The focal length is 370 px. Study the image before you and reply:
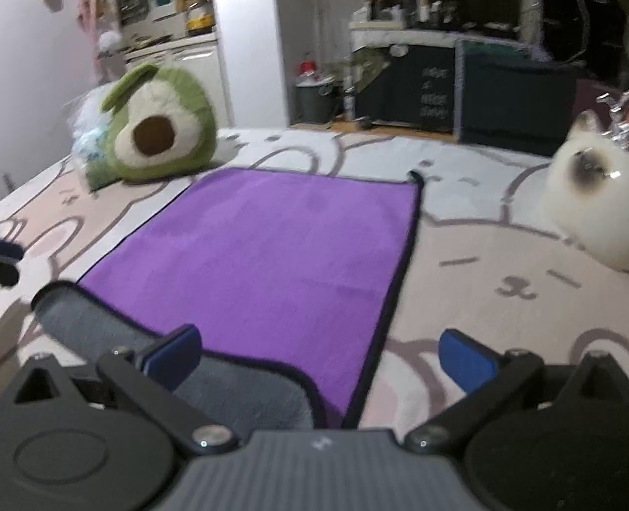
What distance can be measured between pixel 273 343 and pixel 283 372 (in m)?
0.045

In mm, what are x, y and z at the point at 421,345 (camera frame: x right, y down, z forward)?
(74, 63, 242)

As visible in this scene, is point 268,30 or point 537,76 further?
point 268,30

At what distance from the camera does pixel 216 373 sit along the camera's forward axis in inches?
8.53

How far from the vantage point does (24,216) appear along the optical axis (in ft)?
1.572

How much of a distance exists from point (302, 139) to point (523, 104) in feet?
2.586

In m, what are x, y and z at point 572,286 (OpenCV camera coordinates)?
(0.227, 0.029, 0.265)

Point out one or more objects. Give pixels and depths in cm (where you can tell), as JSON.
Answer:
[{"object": "white cat-shaped ornament", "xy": [618, 207], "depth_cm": 24.8}, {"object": "grey underside", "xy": [203, 355]}, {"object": "green avocado plush", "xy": [159, 133], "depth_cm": 47.2}]

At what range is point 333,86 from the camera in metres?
2.136

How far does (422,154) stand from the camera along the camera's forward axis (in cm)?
50.1

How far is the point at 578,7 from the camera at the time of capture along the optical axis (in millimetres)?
1098

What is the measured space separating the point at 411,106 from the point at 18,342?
6.899 feet

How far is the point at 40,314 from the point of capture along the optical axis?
265mm

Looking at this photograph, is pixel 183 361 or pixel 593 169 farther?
pixel 593 169

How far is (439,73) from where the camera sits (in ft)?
5.742

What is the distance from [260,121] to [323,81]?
493 millimetres

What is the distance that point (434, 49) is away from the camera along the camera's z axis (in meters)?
1.680
